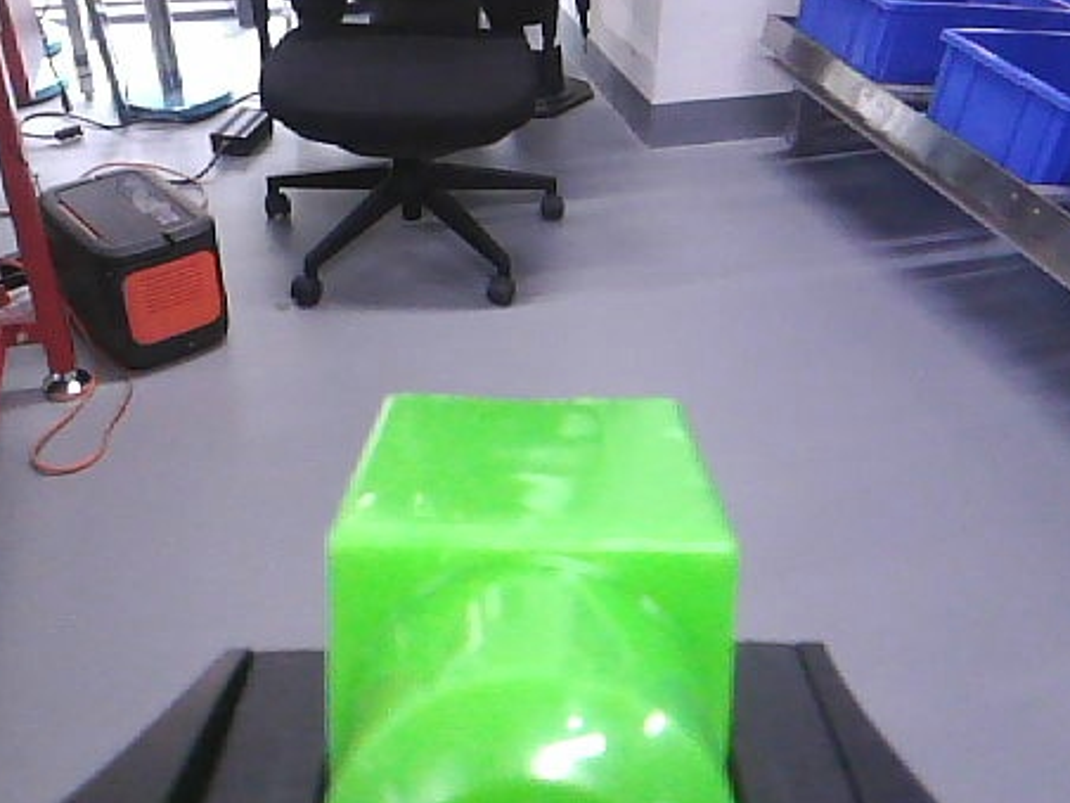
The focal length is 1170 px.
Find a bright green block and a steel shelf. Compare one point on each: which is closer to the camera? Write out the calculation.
Bright green block: pixel (531, 588), depth ≈ 9.2 cm
Steel shelf: pixel (1052, 230), depth ≈ 182.9 cm
Depths: 9.2 < 182.9
Answer: bright green block
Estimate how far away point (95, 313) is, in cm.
204.8
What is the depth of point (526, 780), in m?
0.08
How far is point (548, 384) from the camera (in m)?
2.06
